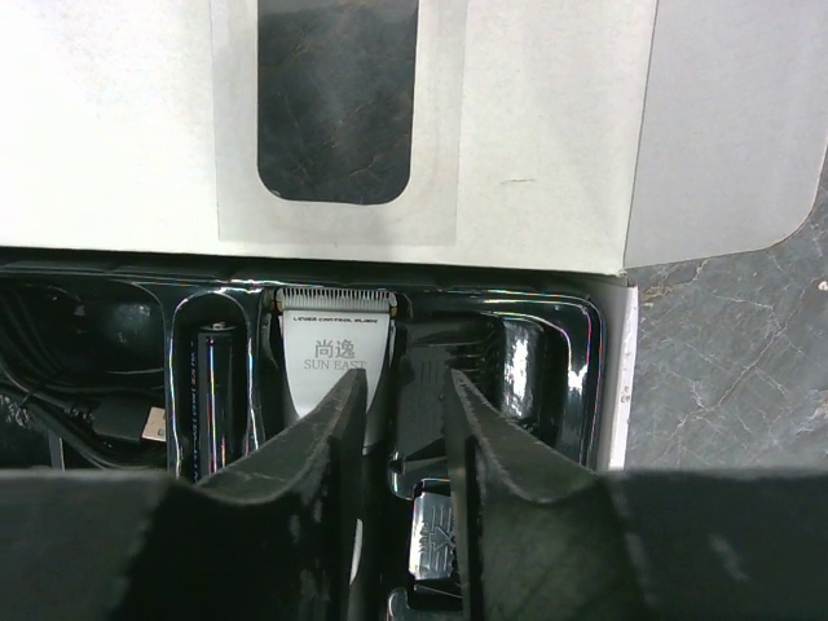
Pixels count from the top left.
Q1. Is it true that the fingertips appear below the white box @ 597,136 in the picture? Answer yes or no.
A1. yes

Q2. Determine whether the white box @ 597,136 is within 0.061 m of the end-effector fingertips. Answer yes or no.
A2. no

